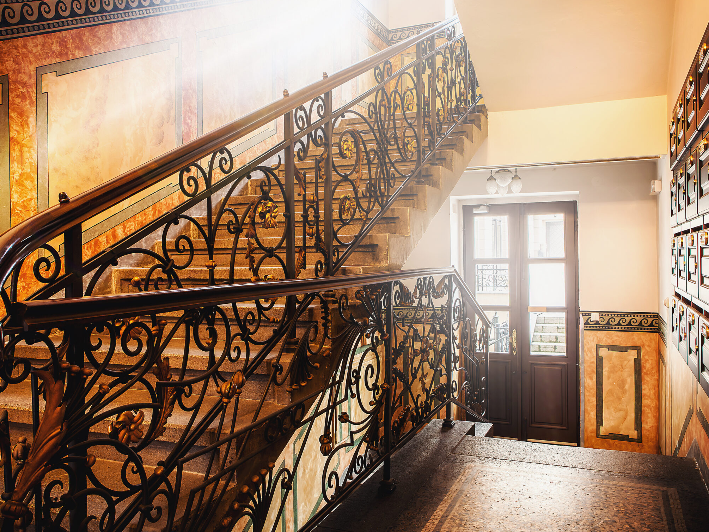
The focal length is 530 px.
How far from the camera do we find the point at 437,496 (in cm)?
218

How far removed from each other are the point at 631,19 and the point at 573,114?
1106 millimetres

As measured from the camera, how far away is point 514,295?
6.69 metres

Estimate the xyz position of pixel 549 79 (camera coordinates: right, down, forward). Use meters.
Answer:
(1.50, -1.44, 4.00)

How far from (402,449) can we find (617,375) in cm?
419

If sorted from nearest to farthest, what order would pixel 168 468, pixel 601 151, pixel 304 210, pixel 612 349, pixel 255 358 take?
pixel 168 468
pixel 255 358
pixel 304 210
pixel 601 151
pixel 612 349

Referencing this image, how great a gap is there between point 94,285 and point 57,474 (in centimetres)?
85

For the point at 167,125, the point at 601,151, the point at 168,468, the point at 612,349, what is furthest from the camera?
the point at 612,349

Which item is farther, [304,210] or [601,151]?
[601,151]

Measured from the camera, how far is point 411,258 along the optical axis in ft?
22.1

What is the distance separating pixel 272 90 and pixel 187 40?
3.32 ft

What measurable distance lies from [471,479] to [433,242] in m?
4.41

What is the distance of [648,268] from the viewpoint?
5803mm

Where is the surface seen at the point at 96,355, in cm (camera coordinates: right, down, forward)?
(-121, 42, 249)

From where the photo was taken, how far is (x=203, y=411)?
2.15m

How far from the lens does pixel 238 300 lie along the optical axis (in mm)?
1404

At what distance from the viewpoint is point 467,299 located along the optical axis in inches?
141

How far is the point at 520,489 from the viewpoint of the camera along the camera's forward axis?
2.24 m

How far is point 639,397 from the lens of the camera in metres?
5.80

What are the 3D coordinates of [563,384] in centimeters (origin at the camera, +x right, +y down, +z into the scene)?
(257, 145, 643)

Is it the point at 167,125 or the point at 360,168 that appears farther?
the point at 167,125

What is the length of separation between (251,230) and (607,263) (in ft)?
16.8

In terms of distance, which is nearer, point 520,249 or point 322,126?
point 322,126
